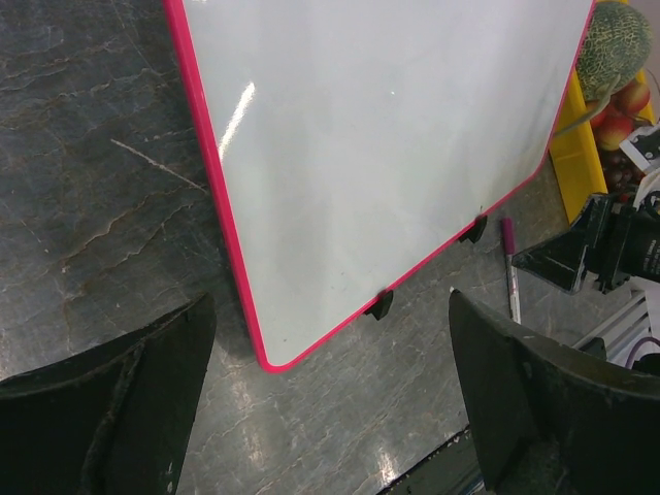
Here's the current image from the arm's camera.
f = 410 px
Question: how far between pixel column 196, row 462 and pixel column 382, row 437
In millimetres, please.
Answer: ~169 mm.

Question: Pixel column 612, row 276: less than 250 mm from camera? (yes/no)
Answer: No.

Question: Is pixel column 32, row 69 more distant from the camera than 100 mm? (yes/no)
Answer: Yes.

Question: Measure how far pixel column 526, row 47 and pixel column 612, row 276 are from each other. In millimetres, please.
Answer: ~223 mm.

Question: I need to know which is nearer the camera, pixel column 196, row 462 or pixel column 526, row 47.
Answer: Pixel column 196, row 462.

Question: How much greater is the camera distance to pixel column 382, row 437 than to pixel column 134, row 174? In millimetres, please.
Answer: ~105 mm.

